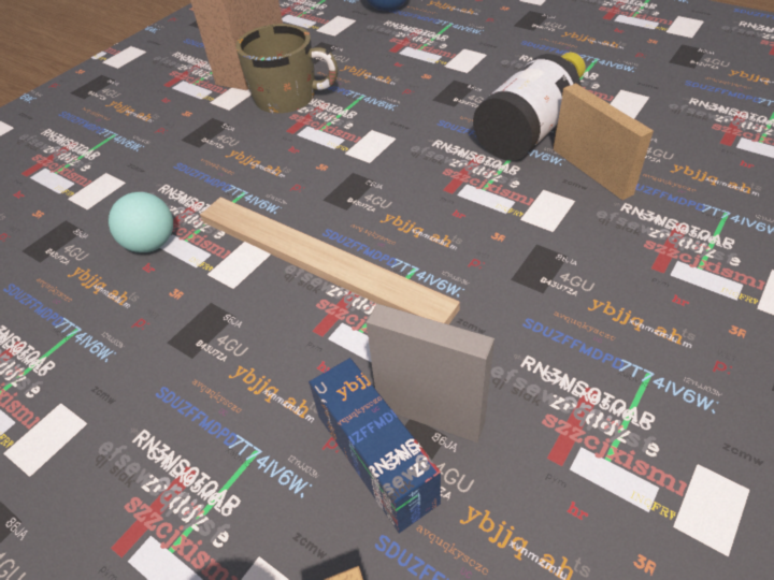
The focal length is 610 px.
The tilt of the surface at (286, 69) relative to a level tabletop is 89°.
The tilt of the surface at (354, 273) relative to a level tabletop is 0°.
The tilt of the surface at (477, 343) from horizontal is 0°.
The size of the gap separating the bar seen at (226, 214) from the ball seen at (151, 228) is 1.0 inches.
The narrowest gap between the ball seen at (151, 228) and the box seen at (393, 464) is 8.4 inches.
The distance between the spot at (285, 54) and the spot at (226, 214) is 9.5 inches.
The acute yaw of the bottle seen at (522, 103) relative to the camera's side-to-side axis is 51°.
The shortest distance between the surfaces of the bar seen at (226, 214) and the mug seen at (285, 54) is 5.9 inches.
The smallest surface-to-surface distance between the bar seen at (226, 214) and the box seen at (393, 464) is 3.0 inches.
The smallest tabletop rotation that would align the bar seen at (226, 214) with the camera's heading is 53°.
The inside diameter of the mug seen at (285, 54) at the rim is 2.7 inches.
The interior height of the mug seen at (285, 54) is 2.4 inches.
